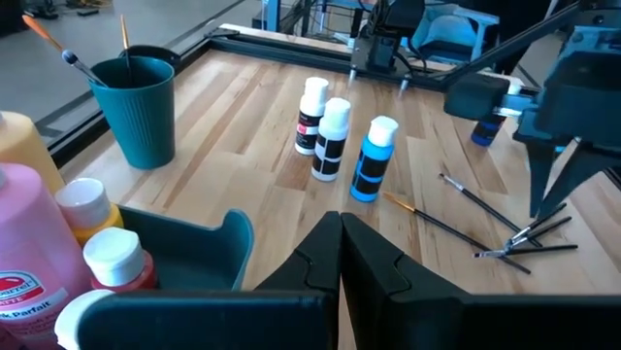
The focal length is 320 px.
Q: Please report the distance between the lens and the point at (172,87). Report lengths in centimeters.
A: The estimated depth of the point at (172,87) from the camera is 32.9 cm.
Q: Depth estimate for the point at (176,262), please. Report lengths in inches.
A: From where the picture was taken, the point at (176,262) is about 10.6 in away.
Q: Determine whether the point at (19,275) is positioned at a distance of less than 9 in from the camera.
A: yes
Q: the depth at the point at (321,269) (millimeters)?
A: The point at (321,269) appears at a camera distance of 66 mm.
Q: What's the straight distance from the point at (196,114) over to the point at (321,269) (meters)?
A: The point at (196,114) and the point at (321,269) sit about 0.457 m from each other.
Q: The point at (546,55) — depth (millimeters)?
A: The z-distance from the camera to the point at (546,55) is 3562 mm.
